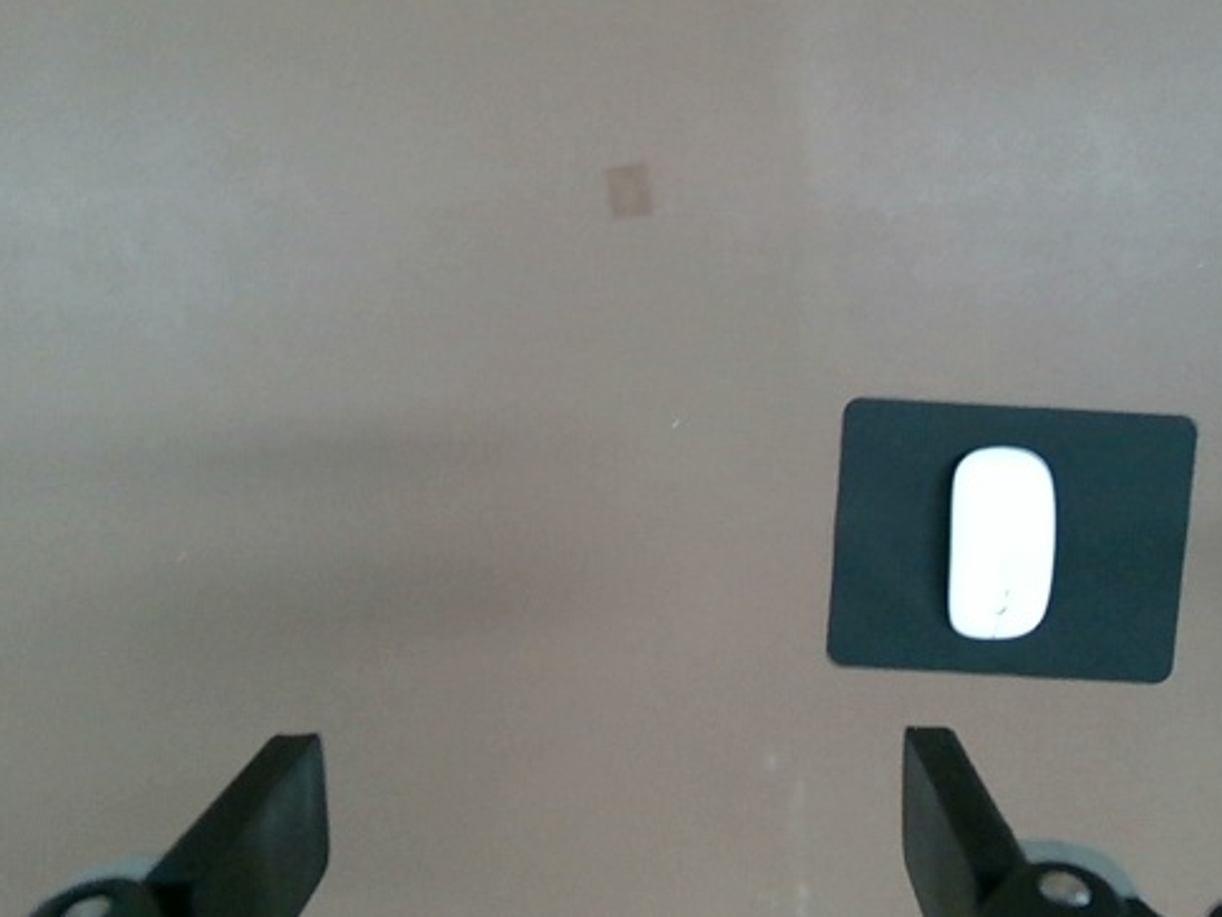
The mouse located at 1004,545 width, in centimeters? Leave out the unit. 6.0
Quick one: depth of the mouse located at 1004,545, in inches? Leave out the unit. 21.8
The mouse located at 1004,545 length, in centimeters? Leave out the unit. 11.2
